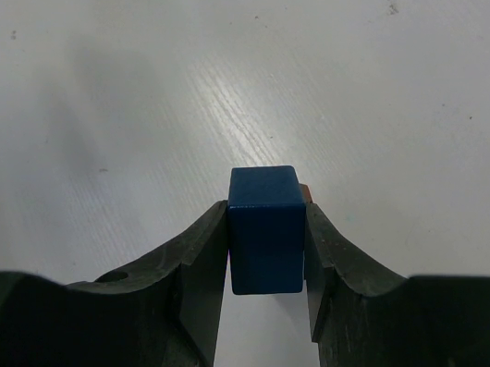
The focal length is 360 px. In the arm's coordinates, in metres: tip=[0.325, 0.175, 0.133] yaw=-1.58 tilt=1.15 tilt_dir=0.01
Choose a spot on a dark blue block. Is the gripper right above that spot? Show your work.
Dark blue block: pixel (266, 223)
Where the gripper would land: (266, 211)
Error right in the image ≈ 0.002 m
Error up in the image ≈ -0.006 m
Image right, in the arm's axes = (cos(yaw), sin(yaw)) = (cos(-1.58), sin(-1.58)) = (-0.009, -1.000)
Image up, in the arm's axes = (-sin(yaw), cos(yaw)) = (1.000, -0.009)
Move = error right · image right + error up · image up = 0.002 · (-0.009, -1.000) + (-0.006) · (1.000, -0.009) = (-0.006, -0.002) m
Target = tip + move = (0.325, 0.175) + (-0.006, -0.002) = (0.319, 0.173) m
Distance to move = √((-0.006)² + (-0.002)²) = 0.006 m
Lined up (within 0.02 m)? 0.006 < 0.02, so yes
